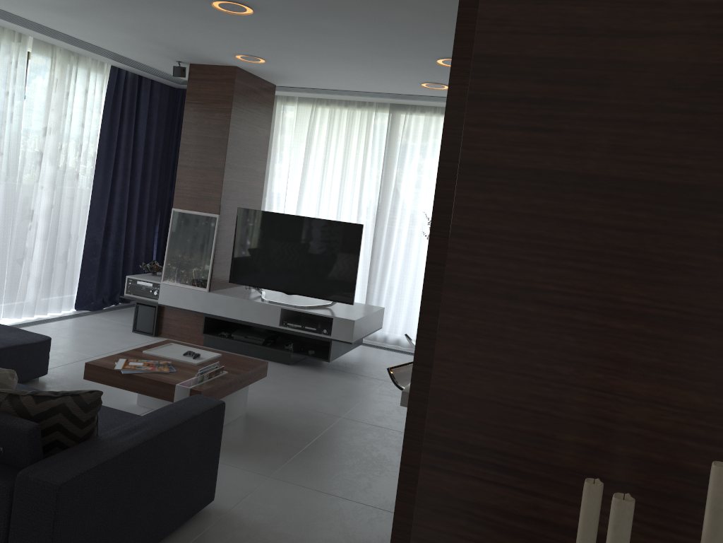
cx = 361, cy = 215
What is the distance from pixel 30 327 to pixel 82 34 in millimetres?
2616

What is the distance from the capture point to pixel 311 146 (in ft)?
22.9

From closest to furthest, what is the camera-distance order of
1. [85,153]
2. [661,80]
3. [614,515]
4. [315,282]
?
[614,515]
[661,80]
[315,282]
[85,153]

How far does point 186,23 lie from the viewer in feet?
14.1

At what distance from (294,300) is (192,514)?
3.07 metres

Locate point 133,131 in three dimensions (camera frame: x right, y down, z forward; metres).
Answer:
(-2.50, -0.92, 6.81)

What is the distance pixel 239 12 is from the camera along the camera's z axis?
3845 millimetres

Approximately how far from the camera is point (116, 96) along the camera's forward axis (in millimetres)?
6570

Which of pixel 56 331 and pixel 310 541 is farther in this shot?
pixel 56 331

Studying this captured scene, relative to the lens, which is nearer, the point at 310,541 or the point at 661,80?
the point at 661,80

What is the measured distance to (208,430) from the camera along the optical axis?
2749mm

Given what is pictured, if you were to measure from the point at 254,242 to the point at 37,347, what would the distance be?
204 cm

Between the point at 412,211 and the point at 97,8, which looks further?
the point at 412,211

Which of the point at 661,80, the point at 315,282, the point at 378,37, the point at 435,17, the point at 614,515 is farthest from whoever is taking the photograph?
the point at 315,282

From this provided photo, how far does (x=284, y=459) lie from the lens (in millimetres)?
3492

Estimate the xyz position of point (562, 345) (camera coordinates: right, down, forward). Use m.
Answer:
(0.22, 0.14, 0.68)

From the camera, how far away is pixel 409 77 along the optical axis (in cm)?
517

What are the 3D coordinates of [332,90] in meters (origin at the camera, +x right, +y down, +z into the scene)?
(-0.28, -1.25, 6.21)

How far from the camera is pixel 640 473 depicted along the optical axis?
2.14ft

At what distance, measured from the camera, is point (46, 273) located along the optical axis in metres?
6.02

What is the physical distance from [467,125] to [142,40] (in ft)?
16.1

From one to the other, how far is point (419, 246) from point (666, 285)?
591 centimetres

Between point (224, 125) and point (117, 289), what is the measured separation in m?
2.55
